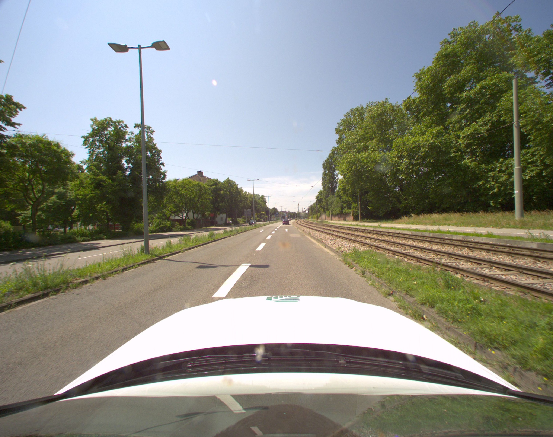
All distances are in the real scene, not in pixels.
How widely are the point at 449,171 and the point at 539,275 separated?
80.0 feet

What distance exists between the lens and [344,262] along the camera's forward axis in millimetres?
6920

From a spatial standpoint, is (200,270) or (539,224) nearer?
(200,270)

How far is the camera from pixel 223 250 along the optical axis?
1043cm

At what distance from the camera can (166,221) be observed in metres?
32.3

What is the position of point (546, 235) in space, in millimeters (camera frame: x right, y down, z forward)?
(11736, 790, 9131)

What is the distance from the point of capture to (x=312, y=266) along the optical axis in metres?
6.48

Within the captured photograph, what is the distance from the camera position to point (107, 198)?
830 inches

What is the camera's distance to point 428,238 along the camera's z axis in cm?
1206

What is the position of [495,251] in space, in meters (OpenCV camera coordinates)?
(7.22, 1.15, 6.96)

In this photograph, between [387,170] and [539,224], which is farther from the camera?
[387,170]

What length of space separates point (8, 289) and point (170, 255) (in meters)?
4.87

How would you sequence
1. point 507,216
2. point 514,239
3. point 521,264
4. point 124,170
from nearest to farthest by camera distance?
point 521,264
point 514,239
point 507,216
point 124,170

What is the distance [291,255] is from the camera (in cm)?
838

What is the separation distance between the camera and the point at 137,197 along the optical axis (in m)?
23.5

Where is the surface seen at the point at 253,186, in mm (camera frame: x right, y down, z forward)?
(-4916, -5544, 38079)

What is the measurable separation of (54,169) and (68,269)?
15.8 m

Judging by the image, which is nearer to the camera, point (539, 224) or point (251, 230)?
point (539, 224)

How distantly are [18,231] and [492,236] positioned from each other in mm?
28764

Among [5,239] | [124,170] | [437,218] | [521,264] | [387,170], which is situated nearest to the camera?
[521,264]

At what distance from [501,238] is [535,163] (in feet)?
65.4

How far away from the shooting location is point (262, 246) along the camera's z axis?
11705 mm

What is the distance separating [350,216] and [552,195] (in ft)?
88.6
